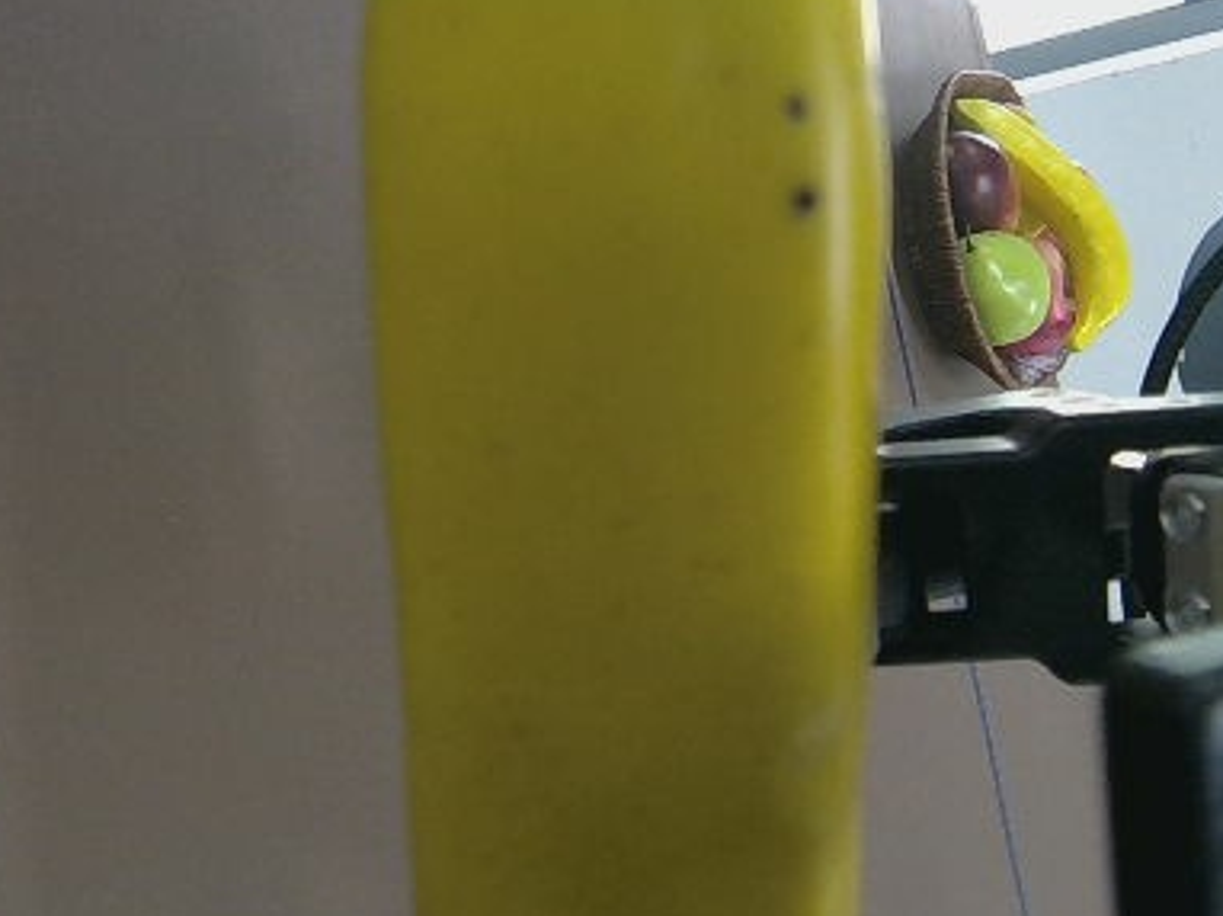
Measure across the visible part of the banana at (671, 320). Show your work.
Real size ≈ 4.0 cm
Edges: (376, 320), (878, 320)
Size in pixels = 878 − 376 = 502 px
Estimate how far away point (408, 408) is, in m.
0.116
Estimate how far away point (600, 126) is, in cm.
10.7
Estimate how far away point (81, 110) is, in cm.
40.7
